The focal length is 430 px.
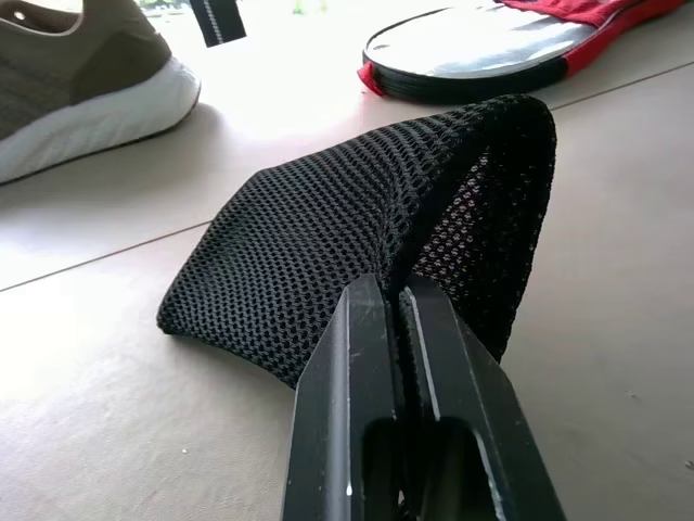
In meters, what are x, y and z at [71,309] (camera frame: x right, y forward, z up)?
(-0.137, 0.210, -0.022)

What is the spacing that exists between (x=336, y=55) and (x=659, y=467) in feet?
1.357

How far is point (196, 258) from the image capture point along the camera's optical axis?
189 millimetres

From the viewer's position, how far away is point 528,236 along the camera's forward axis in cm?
11.2

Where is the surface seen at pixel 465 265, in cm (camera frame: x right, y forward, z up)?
(3.0, 11.1, 0.0)

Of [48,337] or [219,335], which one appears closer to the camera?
[219,335]

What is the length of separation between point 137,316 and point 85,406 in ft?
0.148

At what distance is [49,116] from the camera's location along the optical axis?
32.7 cm

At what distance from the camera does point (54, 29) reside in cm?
32.5

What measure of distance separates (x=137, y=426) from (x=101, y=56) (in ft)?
0.966

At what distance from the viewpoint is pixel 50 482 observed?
0.468ft

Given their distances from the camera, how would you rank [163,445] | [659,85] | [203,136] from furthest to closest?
[203,136] → [659,85] → [163,445]

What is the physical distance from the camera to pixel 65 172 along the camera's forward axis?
34.2cm

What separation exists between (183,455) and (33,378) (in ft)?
0.290

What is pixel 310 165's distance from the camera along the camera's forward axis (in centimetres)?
16.6

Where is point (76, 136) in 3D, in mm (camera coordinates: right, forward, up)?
(-219, 341, 104)

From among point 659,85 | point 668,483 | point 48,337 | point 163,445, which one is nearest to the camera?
point 668,483

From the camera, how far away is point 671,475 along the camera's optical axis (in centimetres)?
11.2

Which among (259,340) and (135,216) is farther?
(135,216)

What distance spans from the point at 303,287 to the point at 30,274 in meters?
0.195

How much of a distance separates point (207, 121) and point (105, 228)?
14.7 cm

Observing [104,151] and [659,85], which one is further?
[104,151]

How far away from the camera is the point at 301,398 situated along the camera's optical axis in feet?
0.207
